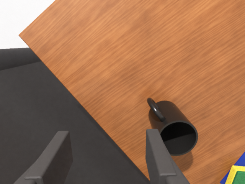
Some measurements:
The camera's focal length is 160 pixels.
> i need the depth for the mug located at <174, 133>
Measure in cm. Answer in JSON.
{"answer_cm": 34.1}
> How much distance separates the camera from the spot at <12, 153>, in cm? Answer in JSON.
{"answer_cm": 29.2}
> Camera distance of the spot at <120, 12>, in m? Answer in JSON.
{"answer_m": 0.304}
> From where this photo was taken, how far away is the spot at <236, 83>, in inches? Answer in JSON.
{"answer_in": 13.5}
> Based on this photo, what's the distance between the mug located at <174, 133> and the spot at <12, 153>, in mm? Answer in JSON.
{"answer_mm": 313}
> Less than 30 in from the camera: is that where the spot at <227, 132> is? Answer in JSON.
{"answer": true}
